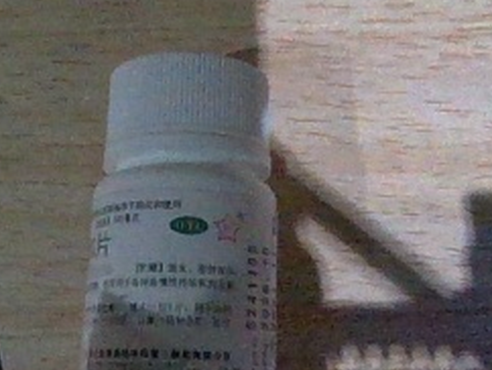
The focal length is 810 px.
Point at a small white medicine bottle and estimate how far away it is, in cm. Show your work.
Position in the image: (181, 253)
Edges: (92, 242), (275, 244)
Size in the image = √((275 − 92)² + (244 − 242)²) = 183 px
Physical size ≈ 2.8 cm
Depth = focal length × physical size ÷ size in the image = 810 × 2.8 ÷ 183 = 12.4 cm
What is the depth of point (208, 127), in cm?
12.3
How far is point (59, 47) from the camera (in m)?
0.16
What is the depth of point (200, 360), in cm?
11.6
